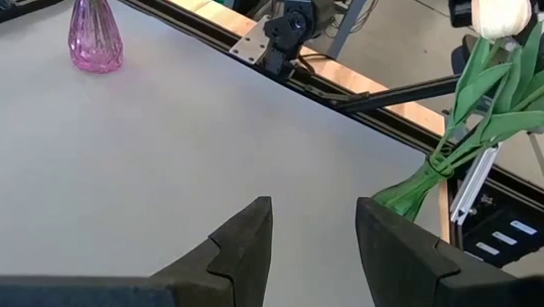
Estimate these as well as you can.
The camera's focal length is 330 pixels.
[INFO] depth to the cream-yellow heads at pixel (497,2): 22 cm
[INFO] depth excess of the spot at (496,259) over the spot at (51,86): 19 cm
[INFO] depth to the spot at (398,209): 41 cm
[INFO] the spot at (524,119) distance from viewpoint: 24 cm
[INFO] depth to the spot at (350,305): 36 cm
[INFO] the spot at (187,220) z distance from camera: 37 cm
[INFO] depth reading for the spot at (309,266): 38 cm
